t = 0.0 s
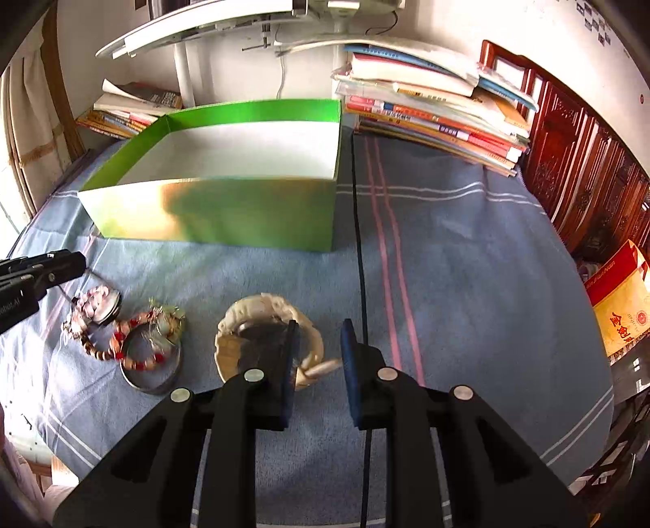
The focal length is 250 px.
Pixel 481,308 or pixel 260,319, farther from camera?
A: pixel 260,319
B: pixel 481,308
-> B
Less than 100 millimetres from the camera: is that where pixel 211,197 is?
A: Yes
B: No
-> B
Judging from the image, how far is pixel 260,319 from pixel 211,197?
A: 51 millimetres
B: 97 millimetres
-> B
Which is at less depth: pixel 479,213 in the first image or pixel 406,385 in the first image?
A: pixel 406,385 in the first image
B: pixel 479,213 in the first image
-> A
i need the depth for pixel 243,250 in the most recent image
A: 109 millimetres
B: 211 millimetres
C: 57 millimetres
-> B
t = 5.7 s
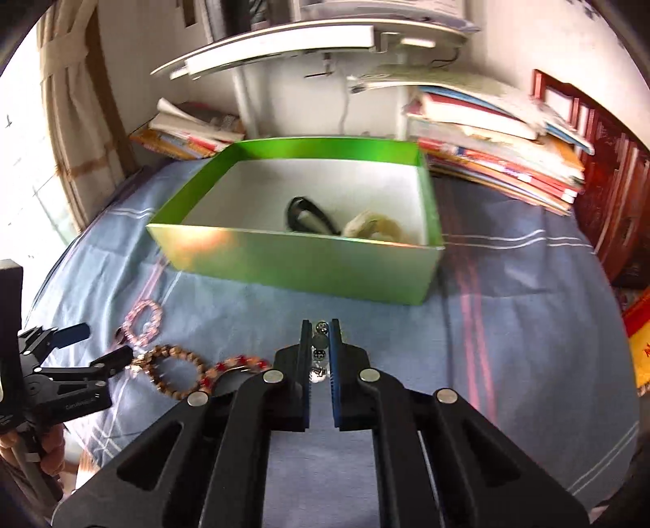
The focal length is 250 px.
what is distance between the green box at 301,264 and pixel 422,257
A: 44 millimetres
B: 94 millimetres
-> B
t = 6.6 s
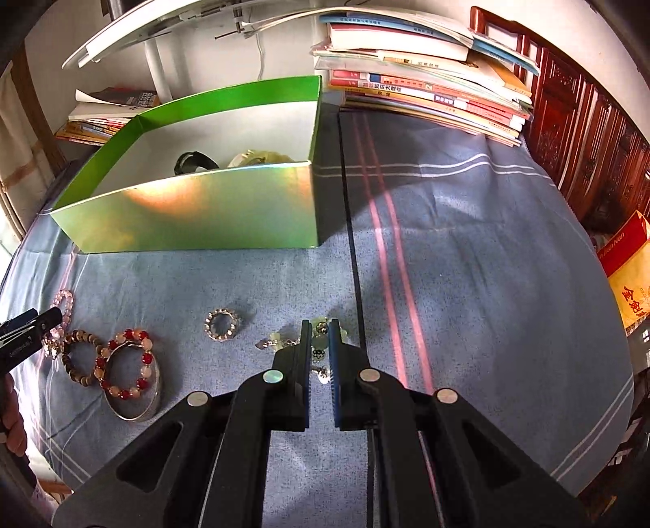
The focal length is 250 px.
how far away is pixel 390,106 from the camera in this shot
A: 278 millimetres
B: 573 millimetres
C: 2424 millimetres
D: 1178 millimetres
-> A
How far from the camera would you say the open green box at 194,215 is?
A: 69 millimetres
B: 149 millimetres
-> B
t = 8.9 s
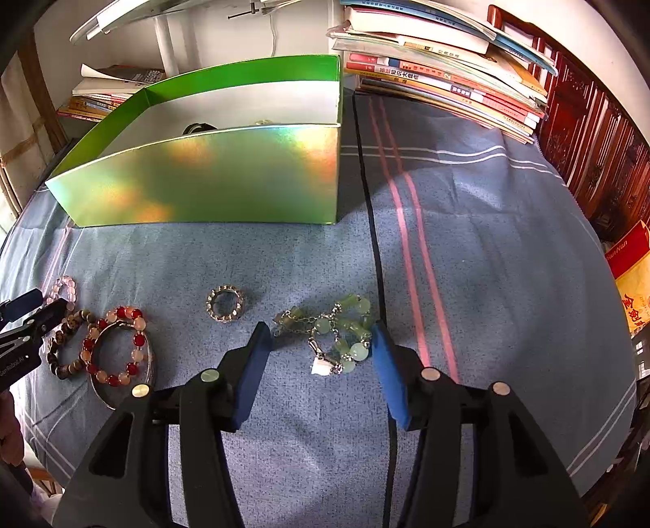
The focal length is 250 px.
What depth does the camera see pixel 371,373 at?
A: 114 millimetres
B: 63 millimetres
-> A
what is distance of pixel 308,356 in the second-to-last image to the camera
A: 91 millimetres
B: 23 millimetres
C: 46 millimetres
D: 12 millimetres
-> A
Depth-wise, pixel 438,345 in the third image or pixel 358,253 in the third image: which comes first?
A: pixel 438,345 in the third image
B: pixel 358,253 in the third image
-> A
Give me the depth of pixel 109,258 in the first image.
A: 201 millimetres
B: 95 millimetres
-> A
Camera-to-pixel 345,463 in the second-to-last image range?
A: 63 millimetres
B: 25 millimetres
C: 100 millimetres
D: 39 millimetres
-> C
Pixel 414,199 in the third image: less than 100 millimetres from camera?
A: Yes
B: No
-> B
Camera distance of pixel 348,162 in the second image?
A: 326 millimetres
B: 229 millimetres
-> A
